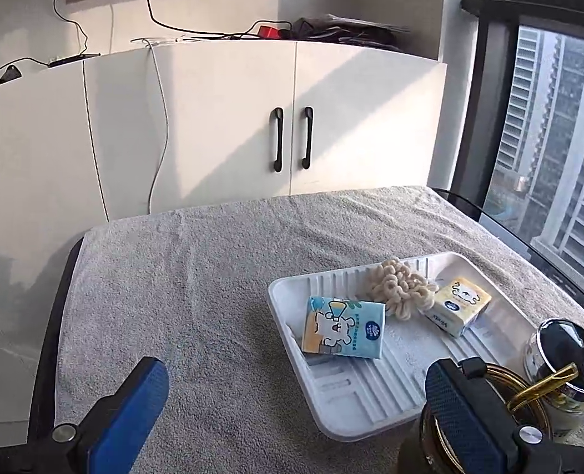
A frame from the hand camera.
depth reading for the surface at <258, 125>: 62.0 cm
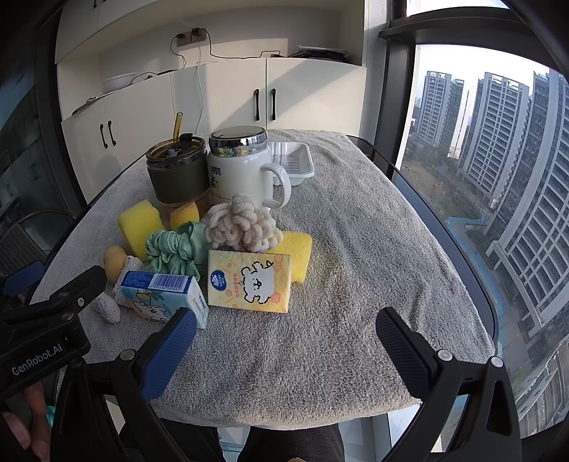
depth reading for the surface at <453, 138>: 55.7 cm
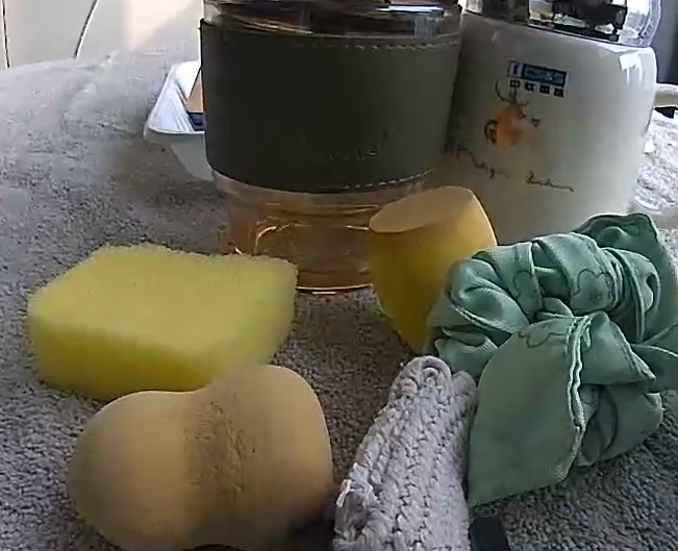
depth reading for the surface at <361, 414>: 17.2 cm
